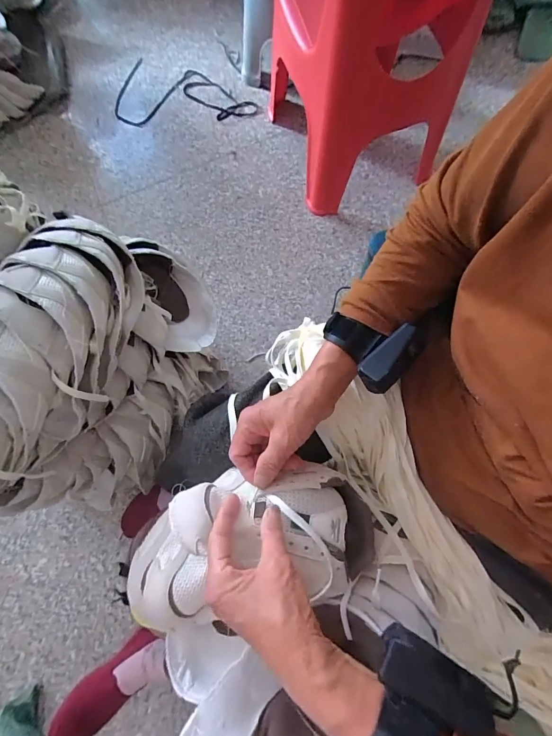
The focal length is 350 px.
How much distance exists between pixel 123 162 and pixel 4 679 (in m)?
1.279

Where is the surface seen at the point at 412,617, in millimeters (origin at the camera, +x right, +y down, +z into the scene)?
(139, 253, 360)

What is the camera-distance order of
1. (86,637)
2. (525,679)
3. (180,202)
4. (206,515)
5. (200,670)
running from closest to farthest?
1. (206,515)
2. (200,670)
3. (525,679)
4. (86,637)
5. (180,202)

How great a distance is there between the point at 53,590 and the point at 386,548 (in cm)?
77.2

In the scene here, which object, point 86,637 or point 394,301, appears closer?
point 394,301

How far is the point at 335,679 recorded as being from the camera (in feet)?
0.785

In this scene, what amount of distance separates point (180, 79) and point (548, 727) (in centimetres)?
165.9

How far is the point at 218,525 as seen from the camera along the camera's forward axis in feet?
1.053

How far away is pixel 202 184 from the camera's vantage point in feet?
3.272

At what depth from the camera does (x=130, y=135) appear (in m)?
1.038

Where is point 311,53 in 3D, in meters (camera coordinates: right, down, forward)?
(0.069, -0.611, 0.688)

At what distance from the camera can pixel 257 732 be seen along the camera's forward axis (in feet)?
0.998

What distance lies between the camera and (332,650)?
257 mm

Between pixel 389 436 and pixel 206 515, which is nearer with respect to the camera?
pixel 206 515

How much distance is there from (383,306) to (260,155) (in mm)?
866

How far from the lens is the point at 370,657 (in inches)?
14.04

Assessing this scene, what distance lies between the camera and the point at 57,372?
0.397m

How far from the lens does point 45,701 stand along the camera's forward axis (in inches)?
28.18

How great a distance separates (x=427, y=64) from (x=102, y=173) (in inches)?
40.70

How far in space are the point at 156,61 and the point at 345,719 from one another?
151.4 centimetres

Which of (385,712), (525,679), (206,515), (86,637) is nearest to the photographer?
(385,712)

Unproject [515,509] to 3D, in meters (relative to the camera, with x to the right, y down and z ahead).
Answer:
(0.222, 0.131, 0.327)
